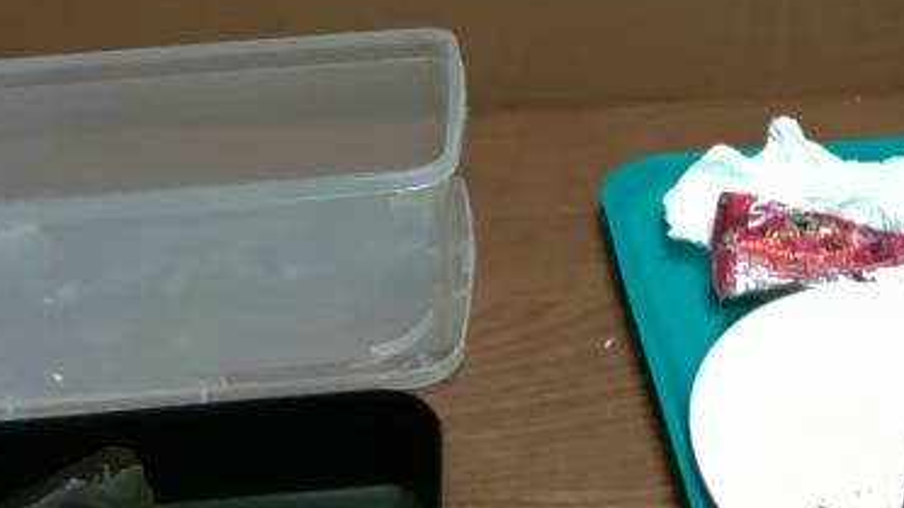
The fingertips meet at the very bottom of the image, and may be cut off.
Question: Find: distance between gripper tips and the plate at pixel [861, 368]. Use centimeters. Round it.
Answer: around 28 centimeters

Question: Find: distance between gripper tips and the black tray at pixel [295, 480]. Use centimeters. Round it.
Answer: around 23 centimeters

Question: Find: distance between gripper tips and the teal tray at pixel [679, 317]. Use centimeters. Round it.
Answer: around 29 centimeters

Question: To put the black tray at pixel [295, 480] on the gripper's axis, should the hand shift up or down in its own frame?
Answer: down

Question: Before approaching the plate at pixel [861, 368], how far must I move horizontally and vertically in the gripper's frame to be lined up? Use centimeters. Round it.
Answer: right: 14 centimeters, down: 13 centimeters

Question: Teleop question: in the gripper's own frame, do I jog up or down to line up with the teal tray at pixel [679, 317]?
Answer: down

